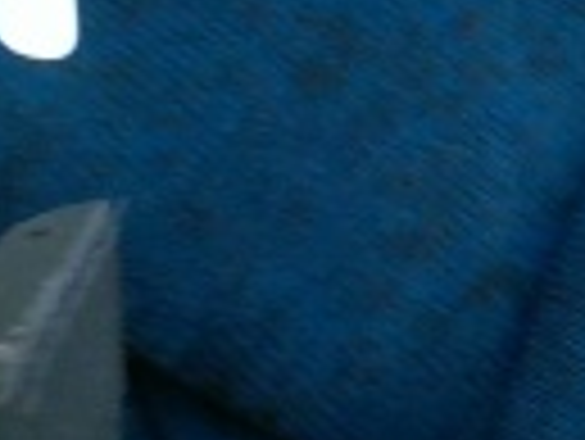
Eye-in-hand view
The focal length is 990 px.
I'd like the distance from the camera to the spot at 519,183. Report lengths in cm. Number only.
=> 14.1
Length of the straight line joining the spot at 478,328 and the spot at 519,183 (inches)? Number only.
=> 0.9
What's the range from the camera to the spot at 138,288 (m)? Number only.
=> 0.123
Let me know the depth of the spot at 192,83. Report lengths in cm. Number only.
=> 13.1
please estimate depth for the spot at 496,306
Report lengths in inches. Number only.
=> 5.3
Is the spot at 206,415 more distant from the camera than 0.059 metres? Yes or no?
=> Yes
